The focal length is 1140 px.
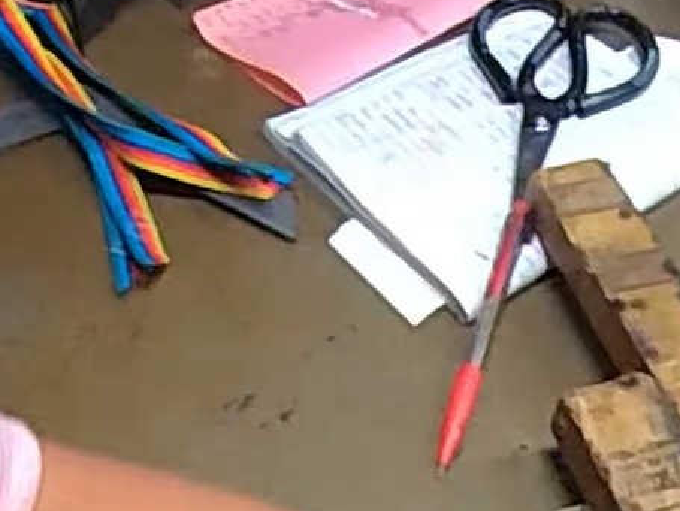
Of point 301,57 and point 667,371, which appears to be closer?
point 667,371

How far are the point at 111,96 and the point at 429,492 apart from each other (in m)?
0.269

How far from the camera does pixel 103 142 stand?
1.816 feet

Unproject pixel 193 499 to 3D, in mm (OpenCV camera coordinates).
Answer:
(-39, 64, 312)

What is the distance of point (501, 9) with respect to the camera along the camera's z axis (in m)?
0.640

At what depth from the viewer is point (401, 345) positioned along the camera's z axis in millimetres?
501

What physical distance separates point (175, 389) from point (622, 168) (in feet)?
0.793

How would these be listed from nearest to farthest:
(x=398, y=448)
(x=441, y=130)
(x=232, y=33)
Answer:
1. (x=398, y=448)
2. (x=441, y=130)
3. (x=232, y=33)

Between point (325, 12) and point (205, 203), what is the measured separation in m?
0.163

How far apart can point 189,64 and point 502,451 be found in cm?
29.2

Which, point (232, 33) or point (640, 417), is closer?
point (640, 417)

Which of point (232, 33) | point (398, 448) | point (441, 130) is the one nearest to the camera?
point (398, 448)

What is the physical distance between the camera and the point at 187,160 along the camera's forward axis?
0.546 metres

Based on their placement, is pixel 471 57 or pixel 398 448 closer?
pixel 398 448

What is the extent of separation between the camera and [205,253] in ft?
1.744

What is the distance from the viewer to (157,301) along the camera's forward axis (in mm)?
511

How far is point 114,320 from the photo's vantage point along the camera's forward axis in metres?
0.505

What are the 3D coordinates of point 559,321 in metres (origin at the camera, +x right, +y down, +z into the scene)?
(0.098, 0.029, 0.514)

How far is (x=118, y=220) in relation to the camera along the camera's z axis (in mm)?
532

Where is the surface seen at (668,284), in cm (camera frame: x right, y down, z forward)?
(13.4, 1.1, 47.1)

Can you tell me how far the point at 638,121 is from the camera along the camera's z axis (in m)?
0.586

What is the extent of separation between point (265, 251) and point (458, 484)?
142 millimetres

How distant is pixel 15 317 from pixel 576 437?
0.803ft
